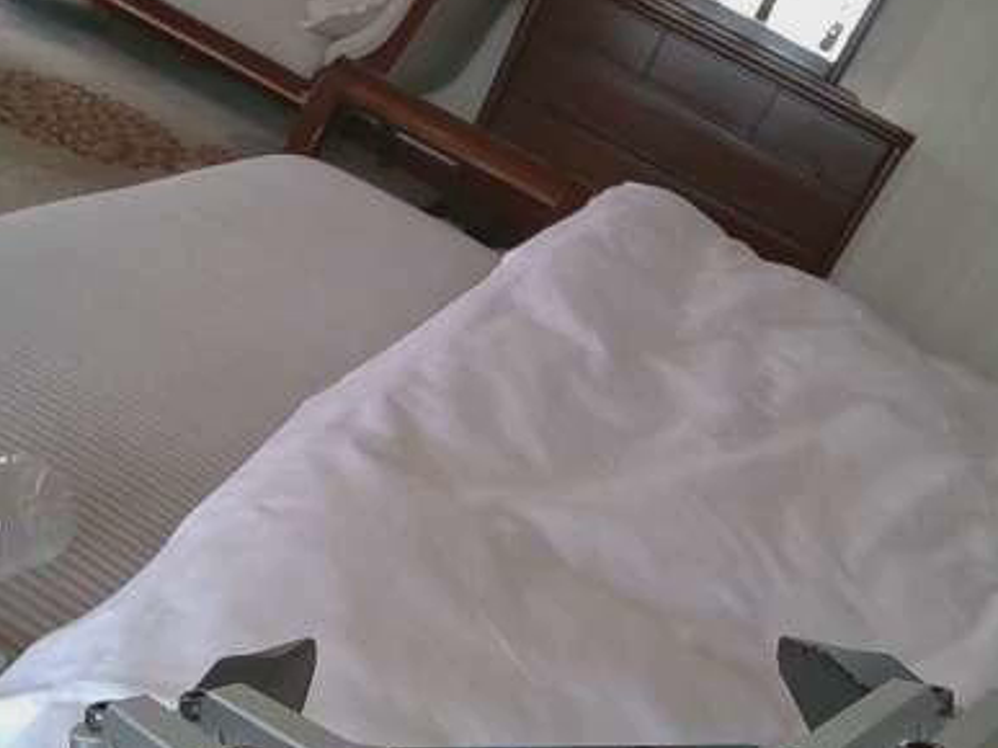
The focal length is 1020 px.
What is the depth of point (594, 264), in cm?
96.8
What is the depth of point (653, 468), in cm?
63.9
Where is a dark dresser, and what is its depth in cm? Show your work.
Pixel: (620, 88)
Opposite edges: (517, 34), (863, 217)
Size in the image = √((863 - 517)² + (217 - 34)²) = 391 px
Actual size ≈ 111.6 cm
Depth = focal length × actual size / size in the image = 1020 × 111.6 / 391 = 291.1 cm
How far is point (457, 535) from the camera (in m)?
0.436
